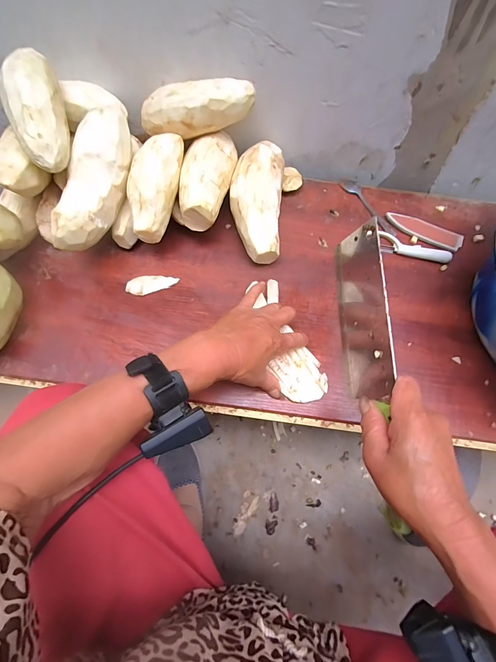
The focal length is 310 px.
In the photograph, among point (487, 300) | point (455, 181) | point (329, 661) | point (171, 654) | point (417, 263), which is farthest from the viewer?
point (455, 181)

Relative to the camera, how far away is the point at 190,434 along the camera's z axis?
0.313m

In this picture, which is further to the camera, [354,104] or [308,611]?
[308,611]

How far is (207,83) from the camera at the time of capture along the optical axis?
0.405 meters

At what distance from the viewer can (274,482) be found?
62.4 centimetres

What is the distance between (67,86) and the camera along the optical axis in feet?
1.350

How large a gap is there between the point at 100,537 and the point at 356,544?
1.629 feet

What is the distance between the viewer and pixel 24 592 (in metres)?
0.195

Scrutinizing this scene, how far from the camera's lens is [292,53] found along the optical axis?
40.0 cm

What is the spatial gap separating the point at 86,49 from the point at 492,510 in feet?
3.294

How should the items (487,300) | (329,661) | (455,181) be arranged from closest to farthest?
(329,661), (487,300), (455,181)

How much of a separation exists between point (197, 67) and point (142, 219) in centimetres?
21.5

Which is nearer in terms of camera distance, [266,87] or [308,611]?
[266,87]

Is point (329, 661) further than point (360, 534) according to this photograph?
No

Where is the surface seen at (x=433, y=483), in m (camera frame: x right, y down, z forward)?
(0.135, 0.111, 0.229)

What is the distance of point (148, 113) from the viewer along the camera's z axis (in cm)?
43.2

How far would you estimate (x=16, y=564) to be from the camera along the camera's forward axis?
20.0 centimetres

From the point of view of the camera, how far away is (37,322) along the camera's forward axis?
438 mm

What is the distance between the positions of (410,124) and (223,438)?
633 mm

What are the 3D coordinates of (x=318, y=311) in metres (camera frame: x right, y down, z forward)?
(0.102, -0.028, 0.453)

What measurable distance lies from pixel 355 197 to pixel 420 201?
111 millimetres

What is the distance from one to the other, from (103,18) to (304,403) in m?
0.536

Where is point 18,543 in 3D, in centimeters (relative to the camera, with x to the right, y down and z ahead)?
(-15.1, 14.0, 20.7)
